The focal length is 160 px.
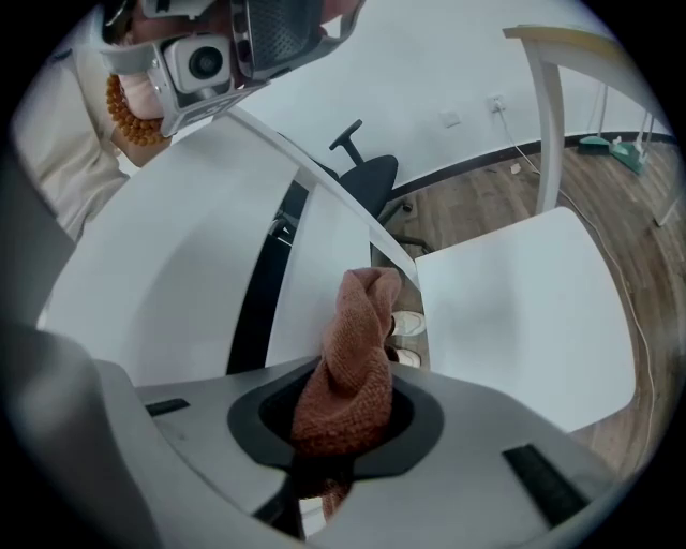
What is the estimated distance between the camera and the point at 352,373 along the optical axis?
7.7 cm

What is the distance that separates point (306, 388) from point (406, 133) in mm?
1169

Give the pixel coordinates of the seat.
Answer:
[526, 311]

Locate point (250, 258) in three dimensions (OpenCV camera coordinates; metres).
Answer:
(-0.059, -0.011, 0.098)

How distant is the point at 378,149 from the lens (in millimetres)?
855

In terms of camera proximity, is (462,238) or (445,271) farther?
(462,238)

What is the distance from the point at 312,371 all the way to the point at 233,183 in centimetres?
14.1

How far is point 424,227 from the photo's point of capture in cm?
90.9

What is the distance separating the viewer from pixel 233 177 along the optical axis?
10.1 cm

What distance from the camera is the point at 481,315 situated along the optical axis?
9.90 inches

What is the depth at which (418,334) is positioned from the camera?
695mm

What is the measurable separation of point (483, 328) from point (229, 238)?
39.4 centimetres

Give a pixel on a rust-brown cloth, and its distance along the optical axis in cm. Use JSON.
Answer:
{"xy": [359, 332], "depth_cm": 8.8}

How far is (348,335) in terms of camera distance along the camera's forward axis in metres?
0.086

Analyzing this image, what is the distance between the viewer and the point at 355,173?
77.6cm

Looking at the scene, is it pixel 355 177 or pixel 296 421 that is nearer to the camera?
pixel 296 421

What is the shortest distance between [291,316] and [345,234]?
11.8 cm

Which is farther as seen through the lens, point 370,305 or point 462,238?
point 462,238

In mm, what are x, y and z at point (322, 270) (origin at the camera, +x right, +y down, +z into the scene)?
(-17, -5, 145)
